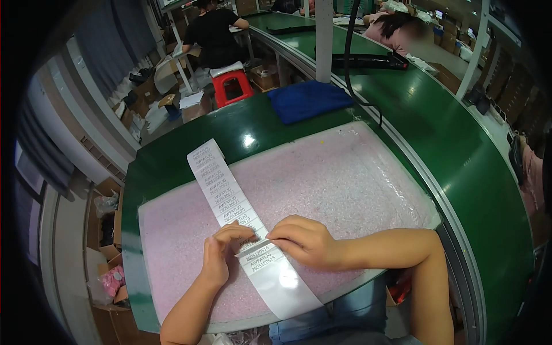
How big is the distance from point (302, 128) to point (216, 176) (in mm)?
246

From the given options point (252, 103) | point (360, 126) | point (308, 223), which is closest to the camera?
point (308, 223)

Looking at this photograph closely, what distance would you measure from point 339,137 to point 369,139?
80 mm

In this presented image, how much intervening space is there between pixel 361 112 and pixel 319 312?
24.57 inches

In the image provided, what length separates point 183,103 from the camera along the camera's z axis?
1.581 meters

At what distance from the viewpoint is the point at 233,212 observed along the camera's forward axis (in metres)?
0.333

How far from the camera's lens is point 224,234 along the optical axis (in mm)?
239

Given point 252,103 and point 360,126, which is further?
point 252,103

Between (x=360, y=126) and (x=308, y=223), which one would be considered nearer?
(x=308, y=223)

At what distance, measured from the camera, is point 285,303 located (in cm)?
23.4

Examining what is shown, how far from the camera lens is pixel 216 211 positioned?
1.094ft

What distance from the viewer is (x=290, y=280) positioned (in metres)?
0.254

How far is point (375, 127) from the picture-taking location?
0.435 m

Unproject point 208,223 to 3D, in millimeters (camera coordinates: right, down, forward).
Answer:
(-159, 101, 325)

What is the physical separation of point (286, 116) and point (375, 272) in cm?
42.1

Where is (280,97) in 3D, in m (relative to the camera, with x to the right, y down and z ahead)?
(-0.020, -0.231, 0.503)

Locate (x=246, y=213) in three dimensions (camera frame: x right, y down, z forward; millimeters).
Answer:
(-79, 75, 331)

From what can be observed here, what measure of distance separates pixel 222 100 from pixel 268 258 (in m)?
1.688

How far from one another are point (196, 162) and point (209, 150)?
0.041m

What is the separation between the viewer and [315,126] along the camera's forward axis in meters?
0.452

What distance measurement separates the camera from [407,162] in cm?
36.9

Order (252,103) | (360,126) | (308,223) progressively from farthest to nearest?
1. (252,103)
2. (360,126)
3. (308,223)
